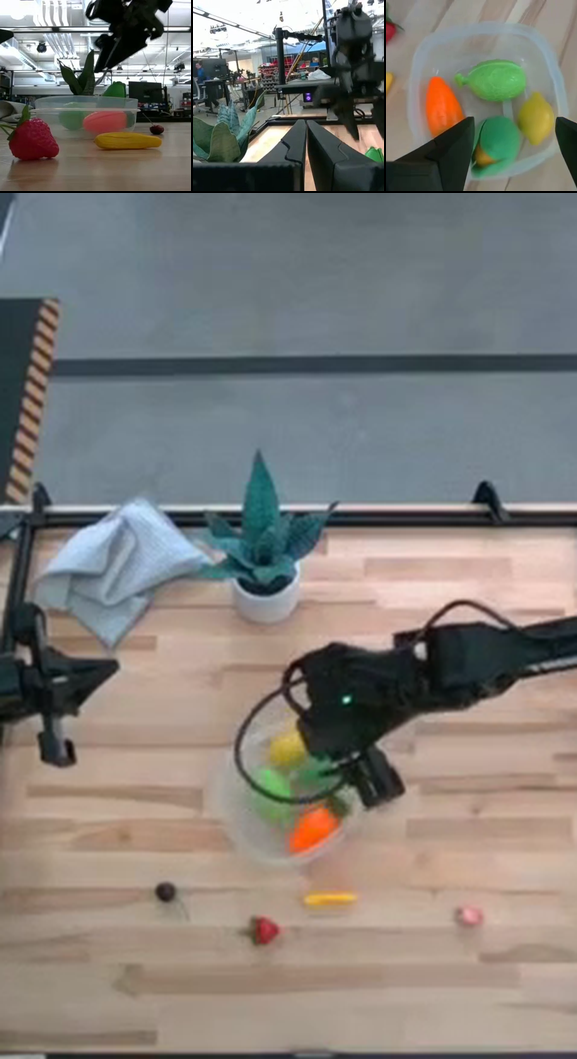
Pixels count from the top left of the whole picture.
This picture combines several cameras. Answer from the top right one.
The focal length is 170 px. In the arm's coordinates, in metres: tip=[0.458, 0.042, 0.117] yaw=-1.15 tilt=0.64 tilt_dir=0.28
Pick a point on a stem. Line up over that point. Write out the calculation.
Stem: at (459, 80)
Spot straight below the gripper: (508, 130)
Gap right in the image ~ -0.052 m
Gap up in the image ~ 0.056 m
Image right, in the arm's axes = (cos(yaw), sin(yaw)) = (cos(-1.15), sin(-1.15)) = (0.408, -0.913)
Image up, in the arm's axes = (-sin(yaw), cos(yaw)) = (0.913, 0.408)
Move = gap right * image right + gap up * image up = -0.052 * (0.408, -0.913) + 0.056 * (0.913, 0.408) = (0.030, 0.070) m
New position = tip + move = (0.458, 0.042) + (0.030, 0.070) = (0.488, 0.112) m
Length of the move = sqrt(0.030**2 + 0.070**2) = 0.076 m
Lined up before moving (within 0.02 m)? 0.076 >= 0.02, so no
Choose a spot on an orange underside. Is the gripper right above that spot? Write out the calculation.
Orange underside: at (483, 157)
Spot straight below the gripper: (508, 130)
Gap right in the image ~ -0.022 m
Gap up in the image ~ -0.025 m
Image right, in the arm's axes = (cos(yaw), sin(yaw)) = (cos(-1.15), sin(-1.15)) = (0.408, -0.913)
Image up, in the arm's axes = (-sin(yaw), cos(yaw)) = (0.913, 0.408)
Move = gap right * image right + gap up * image up = -0.022 * (0.408, -0.913) + (-0.025) * (0.913, 0.408) = (-0.032, 0.010) m
New position = tip + move = (0.458, 0.042) + (-0.032, 0.010) = (0.426, 0.052) m
Length of the move = sqrt((-0.032)**2 + 0.010**2) = 0.034 m
Lined up (within 0.02 m)? 0.034 >= 0.02, so no
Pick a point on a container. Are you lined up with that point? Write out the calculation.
Container: at (557, 95)
Spot straight below the gripper: (508, 130)
Gap right in the image ~ 0.061 m
Gap up in the image ~ 0.041 m
Image right, in the arm's axes = (cos(yaw), sin(yaw)) = (cos(-1.15), sin(-1.15)) = (0.408, -0.913)
Image up, in the arm's axes = (-sin(yaw), cos(yaw)) = (0.913, 0.408)
Move = gap right * image right + gap up * image up = 0.061 * (0.408, -0.913) + 0.041 * (0.913, 0.408) = (0.062, -0.039) m
New position = tip + move = (0.458, 0.042) + (0.062, -0.039) = (0.520, 0.003) m
Length of the move = sqrt(0.062**2 + (-0.039)**2) = 0.073 m
Lined up (within 0.02 m)? 0.073 >= 0.02, so no
